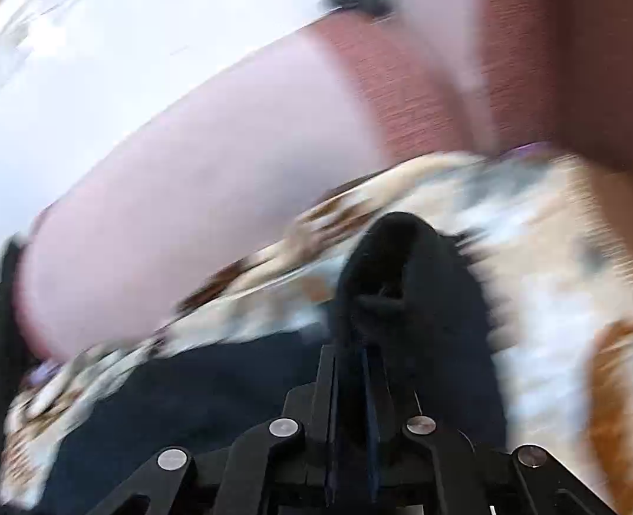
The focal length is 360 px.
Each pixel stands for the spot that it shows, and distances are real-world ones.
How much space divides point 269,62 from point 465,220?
1.075ft

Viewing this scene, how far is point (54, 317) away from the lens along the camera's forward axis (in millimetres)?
488

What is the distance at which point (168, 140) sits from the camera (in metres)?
0.43

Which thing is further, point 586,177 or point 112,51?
point 112,51

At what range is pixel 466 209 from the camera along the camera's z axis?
298 mm

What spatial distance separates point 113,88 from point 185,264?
388 mm

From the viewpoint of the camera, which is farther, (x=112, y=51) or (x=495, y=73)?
(x=112, y=51)

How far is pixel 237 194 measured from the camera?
42.7 centimetres

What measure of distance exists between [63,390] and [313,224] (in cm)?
49.3

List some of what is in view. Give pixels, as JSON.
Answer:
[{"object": "garment", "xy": [399, 271]}]

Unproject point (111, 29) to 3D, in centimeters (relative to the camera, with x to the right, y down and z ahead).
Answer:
(-37.6, -40.2, 47.7)

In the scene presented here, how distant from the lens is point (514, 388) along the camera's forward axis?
204 mm

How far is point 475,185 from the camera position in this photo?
11.94 inches

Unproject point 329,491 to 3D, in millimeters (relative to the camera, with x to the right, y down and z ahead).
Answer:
(2, 46, 61)

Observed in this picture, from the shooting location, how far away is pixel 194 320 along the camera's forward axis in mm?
414

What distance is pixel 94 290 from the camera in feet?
1.54

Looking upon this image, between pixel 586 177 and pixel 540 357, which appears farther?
pixel 586 177
